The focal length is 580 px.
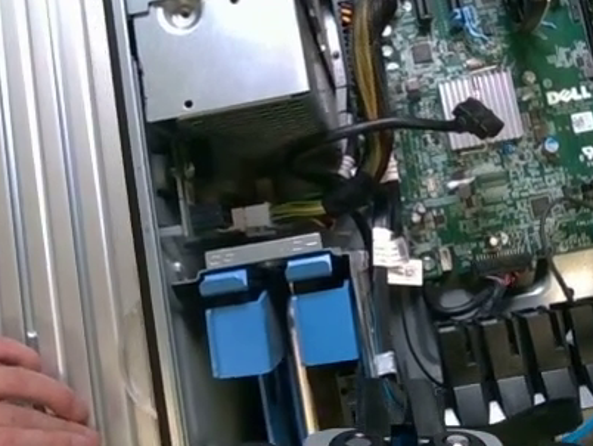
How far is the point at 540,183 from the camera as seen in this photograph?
341 millimetres

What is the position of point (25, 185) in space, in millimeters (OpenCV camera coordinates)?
(-188, -27, 422)

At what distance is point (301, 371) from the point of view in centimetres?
22.7

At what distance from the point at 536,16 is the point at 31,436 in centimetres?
36.8

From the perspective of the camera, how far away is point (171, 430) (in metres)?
0.213

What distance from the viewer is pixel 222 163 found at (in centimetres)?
27.6

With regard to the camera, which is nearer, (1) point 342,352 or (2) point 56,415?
(1) point 342,352

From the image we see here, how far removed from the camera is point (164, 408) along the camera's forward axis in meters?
0.214

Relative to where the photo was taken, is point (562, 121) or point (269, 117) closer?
point (269, 117)

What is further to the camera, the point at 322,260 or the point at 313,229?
the point at 313,229

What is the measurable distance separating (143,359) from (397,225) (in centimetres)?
20.3

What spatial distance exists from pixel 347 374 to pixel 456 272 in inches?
5.89

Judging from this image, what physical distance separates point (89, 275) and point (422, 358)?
0.229 meters

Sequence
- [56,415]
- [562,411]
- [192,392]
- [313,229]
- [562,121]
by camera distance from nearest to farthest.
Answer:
[562,411] < [192,392] < [313,229] < [562,121] < [56,415]

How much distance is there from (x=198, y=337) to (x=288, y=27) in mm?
127

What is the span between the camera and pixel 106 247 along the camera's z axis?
1.348ft

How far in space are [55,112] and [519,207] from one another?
32.3 cm

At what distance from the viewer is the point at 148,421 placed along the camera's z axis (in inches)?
15.77

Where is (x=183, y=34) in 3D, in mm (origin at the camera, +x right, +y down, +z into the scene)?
(-43, -73, 223)

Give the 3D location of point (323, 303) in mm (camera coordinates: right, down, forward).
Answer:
(11, 30, 221)

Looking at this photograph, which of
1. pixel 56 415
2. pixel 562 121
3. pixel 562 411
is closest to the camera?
pixel 562 411

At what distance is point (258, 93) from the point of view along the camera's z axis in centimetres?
21.8

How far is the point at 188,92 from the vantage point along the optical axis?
222mm
